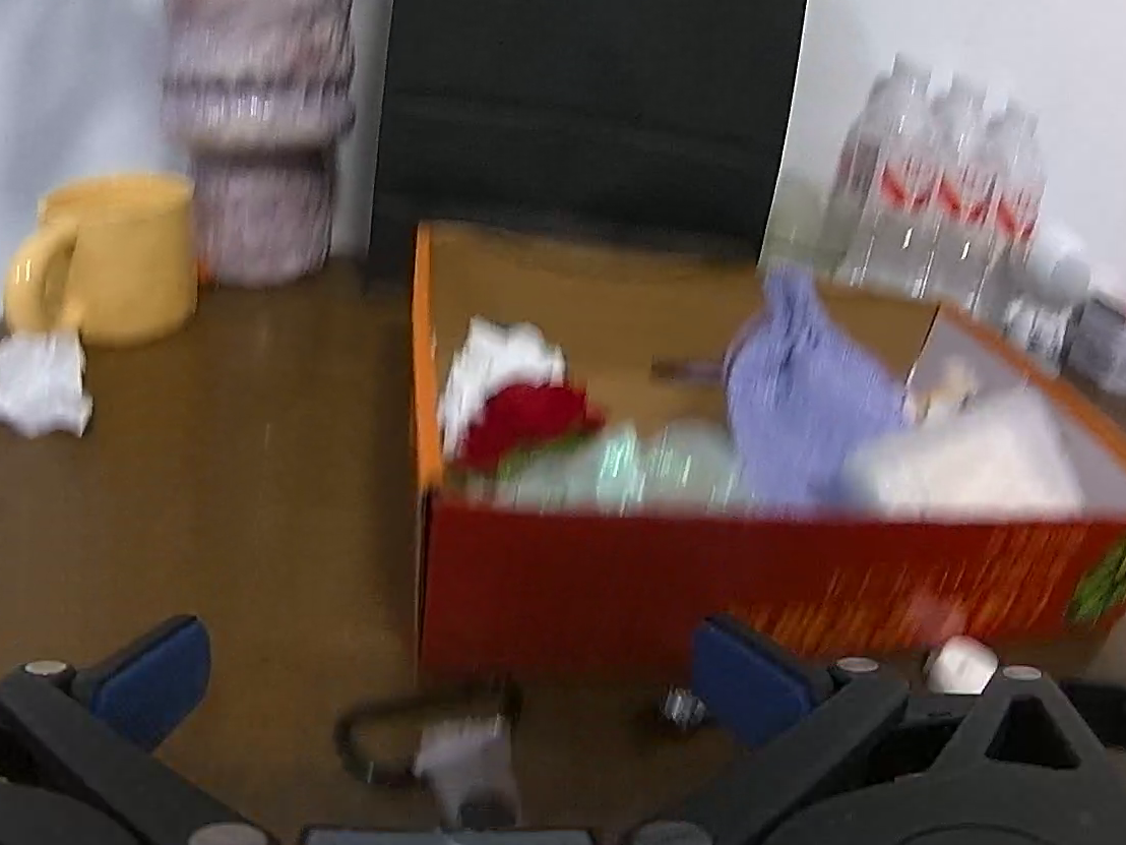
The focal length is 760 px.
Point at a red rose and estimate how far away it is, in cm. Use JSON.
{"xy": [526, 416], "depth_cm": 27.8}
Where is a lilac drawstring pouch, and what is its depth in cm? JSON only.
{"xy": [809, 398], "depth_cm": 29.9}
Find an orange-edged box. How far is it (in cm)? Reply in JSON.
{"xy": [515, 590], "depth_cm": 19.7}
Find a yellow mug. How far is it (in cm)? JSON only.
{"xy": [109, 259], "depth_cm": 37.6}
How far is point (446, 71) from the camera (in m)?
0.421
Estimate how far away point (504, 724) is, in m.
0.205
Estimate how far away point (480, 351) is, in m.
0.344
